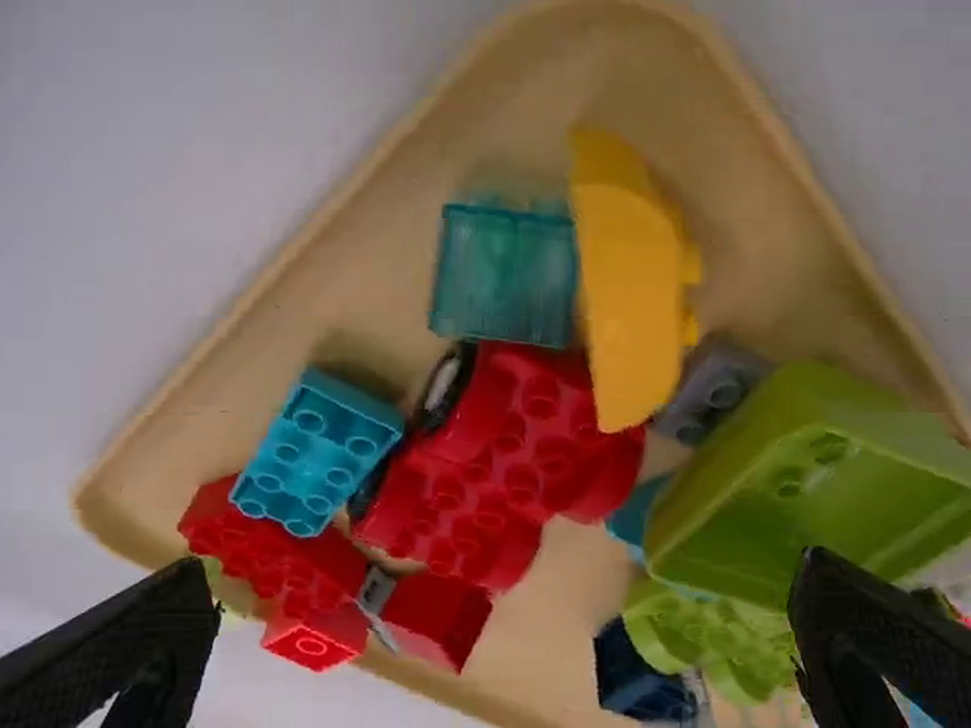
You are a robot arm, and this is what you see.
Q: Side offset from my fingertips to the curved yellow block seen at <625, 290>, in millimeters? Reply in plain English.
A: Relative to the jaws, the side-to-side position of the curved yellow block seen at <625, 290> is 26 mm to the right.
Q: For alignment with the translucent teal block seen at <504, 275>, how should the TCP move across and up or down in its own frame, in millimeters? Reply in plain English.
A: Aligning the claw with the translucent teal block seen at <504, 275> in the gripper frame takes 1 mm to the right and 32 mm up.
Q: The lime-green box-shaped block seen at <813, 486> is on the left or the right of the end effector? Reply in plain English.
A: With the gripper as reference, the lime-green box-shaped block seen at <813, 486> sits to the right.
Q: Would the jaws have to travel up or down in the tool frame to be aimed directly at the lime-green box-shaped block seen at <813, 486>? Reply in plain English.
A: To aim directly at the lime-green box-shaped block seen at <813, 486>, the end effector must shift, in its own frame, down.
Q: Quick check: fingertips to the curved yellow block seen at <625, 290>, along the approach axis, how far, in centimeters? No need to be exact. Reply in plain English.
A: The axial distance from the jaws to the curved yellow block seen at <625, 290> is 5 cm.
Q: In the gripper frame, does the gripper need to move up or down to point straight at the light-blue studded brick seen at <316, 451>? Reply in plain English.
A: In the end effector's frame, the vertical direction toward the light-blue studded brick seen at <316, 451> is down.
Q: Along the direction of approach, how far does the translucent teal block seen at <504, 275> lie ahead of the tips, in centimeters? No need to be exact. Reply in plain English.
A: To be level with the translucent teal block seen at <504, 275>, the gripper must still advance 6 cm.
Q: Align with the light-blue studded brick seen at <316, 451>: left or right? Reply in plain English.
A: Aligning the TCP with the light-blue studded brick seen at <316, 451> requires a shift to the left.
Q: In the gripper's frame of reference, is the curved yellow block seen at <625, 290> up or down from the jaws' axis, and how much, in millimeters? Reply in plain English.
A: The gripper's vertical error to the curved yellow block seen at <625, 290>, expressed in its own frame, is 33 mm up.
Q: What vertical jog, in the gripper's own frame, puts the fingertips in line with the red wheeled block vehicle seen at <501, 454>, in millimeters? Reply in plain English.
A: For the arm to point straight at the red wheeled block vehicle seen at <501, 454>, its up/down shift in the gripper's frame is 22 mm down.
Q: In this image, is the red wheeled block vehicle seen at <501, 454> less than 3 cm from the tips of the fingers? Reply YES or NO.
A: NO
